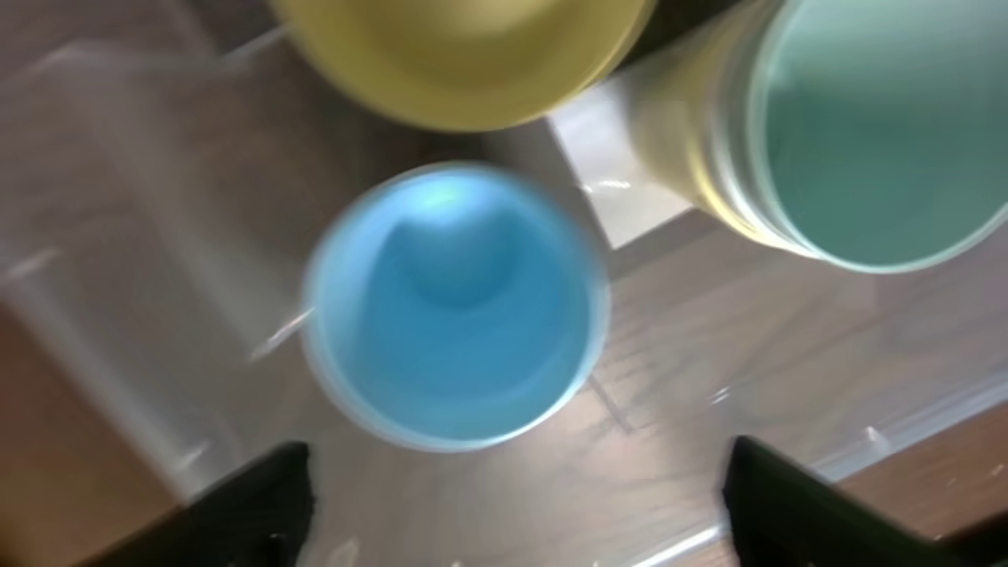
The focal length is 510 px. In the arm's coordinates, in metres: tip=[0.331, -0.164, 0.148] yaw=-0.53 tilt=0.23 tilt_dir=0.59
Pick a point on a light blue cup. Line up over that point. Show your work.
Light blue cup: pixel (457, 289)
Going straight down, the gripper lands at: (473, 282)
Gap right in the image ≈ -0.007 m
Gap up in the image ≈ -0.003 m
Image right, in the arm's axes = (cos(yaw), sin(yaw)) = (cos(-0.53), sin(-0.53)) = (0.863, -0.506)
Image up, in the arm's axes = (-sin(yaw), cos(yaw)) = (0.506, 0.863)
Move = gap right × image right + gap up × image up = -0.007 × (0.863, -0.506) + (-0.003) × (0.506, 0.863) = (-0.008, 0.001) m
Target = tip + move = (0.331, -0.164) + (-0.008, 0.001) = (0.323, -0.163) m
Distance to move = √((-0.008)² + 0.001²) = 0.008 m
Lined up before the move (within 0.02 m)? 0.008 < 0.02, so yes
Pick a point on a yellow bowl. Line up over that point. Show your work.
Yellow bowl: pixel (463, 65)
Going straight down, the gripper lands at: (473, 282)
Gap right in the image ≈ -0.004 m
Gap up in the image ≈ 0.089 m
Image right, in the arm's axes = (cos(yaw), sin(yaw)) = (cos(-0.53), sin(-0.53)) = (0.863, -0.506)
Image up, in the arm's axes = (-sin(yaw), cos(yaw)) = (0.506, 0.863)
Move = gap right × image right + gap up × image up = -0.004 × (0.863, -0.506) + 0.089 × (0.506, 0.863) = (0.042, 0.079) m
Target = tip + move = (0.331, -0.164) + (0.042, 0.079) = (0.373, -0.085) m
Distance to move = √(0.042² + 0.079²) = 0.089 m
Lined up before the move (within 0.02 m)? 0.089 ≥ 0.02, so no
